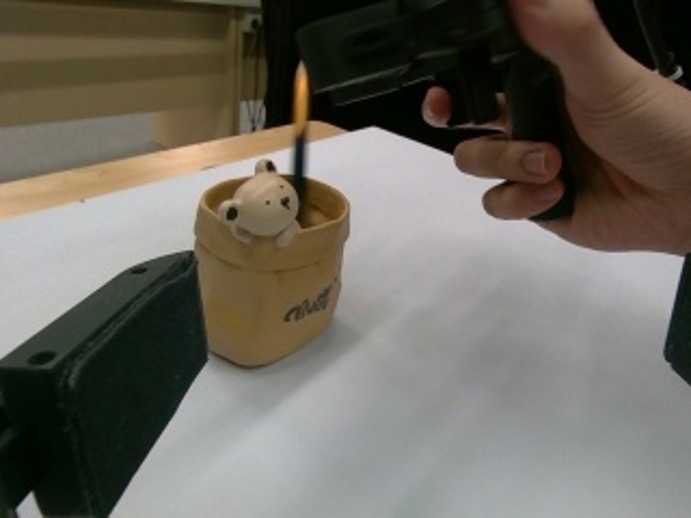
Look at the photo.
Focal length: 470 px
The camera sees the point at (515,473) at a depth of 21.0 centimeters.
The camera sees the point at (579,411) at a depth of 24.7 centimeters.
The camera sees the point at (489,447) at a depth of 22.1 centimeters.
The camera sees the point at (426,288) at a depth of 33.2 centimeters.
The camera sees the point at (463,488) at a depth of 20.2 centimeters.
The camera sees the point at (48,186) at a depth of 42.5 centimeters.
